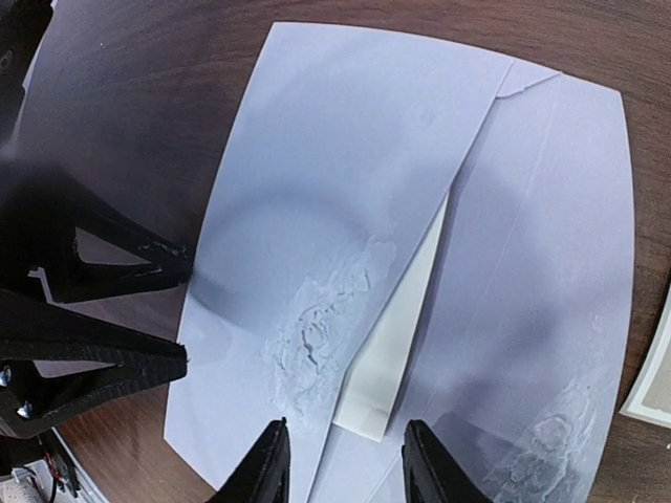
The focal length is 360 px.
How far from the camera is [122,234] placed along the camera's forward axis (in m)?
0.12

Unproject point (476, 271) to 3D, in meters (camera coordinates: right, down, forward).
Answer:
(0.038, 0.006, 0.095)

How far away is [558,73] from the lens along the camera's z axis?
0.270 feet

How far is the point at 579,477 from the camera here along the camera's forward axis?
0.262 ft

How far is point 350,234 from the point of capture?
112 millimetres

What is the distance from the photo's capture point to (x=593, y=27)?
0.247 feet

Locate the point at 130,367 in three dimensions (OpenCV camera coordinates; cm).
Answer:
(-7.1, 4.0, 10.2)

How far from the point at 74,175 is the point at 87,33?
5.71 inches

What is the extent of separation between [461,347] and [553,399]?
33 mm

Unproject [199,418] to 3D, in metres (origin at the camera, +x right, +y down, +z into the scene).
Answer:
(-0.069, 0.083, 0.151)

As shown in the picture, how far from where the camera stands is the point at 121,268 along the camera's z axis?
5.50 inches

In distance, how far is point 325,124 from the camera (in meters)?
0.12

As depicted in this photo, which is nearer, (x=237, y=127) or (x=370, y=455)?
(x=370, y=455)

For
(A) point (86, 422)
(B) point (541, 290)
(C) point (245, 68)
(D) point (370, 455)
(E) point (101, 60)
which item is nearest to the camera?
(B) point (541, 290)

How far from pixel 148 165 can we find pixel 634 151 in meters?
0.21

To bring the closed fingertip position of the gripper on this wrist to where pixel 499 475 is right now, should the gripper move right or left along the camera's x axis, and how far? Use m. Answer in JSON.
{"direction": "right", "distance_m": 0.050}

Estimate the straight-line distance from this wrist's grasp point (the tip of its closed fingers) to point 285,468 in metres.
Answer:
0.02

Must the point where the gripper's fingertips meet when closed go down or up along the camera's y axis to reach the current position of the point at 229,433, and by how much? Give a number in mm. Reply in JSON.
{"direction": "down", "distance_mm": 30}

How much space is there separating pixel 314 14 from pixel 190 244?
0.364 feet

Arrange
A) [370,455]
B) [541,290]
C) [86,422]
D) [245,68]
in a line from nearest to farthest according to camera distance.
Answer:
[541,290] < [370,455] < [245,68] < [86,422]

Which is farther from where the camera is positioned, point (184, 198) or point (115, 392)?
point (184, 198)

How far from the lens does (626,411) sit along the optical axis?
7.4 centimetres

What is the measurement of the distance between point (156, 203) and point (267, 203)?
0.243ft

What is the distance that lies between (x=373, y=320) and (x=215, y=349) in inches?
2.96

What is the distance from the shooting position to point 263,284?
0.422ft

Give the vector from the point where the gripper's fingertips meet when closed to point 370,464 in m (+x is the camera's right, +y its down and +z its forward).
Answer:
(0.009, 0.022, 0.019)
